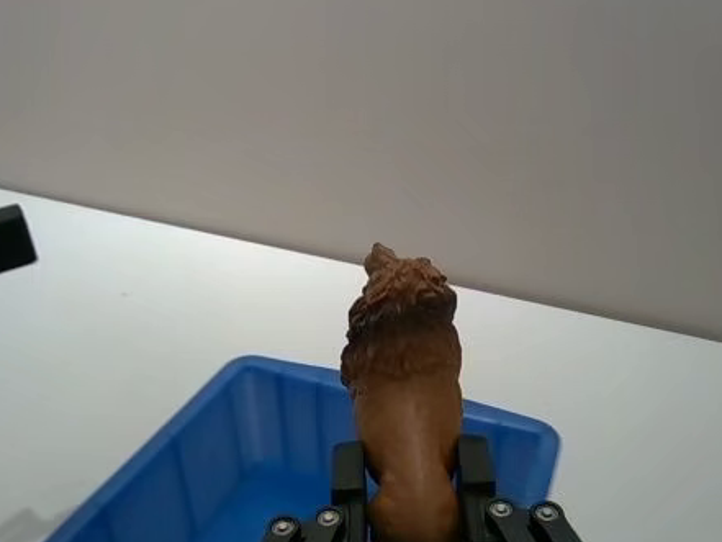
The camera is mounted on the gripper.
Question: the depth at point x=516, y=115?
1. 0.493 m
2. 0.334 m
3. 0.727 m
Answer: 1

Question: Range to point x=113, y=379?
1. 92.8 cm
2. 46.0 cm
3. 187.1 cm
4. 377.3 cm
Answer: 2

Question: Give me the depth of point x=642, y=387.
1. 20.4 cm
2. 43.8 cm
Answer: 2

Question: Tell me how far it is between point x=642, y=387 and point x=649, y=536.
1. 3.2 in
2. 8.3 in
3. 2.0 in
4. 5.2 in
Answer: 4

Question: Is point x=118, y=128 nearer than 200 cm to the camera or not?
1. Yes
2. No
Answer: 1

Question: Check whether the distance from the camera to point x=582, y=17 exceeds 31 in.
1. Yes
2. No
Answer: 2

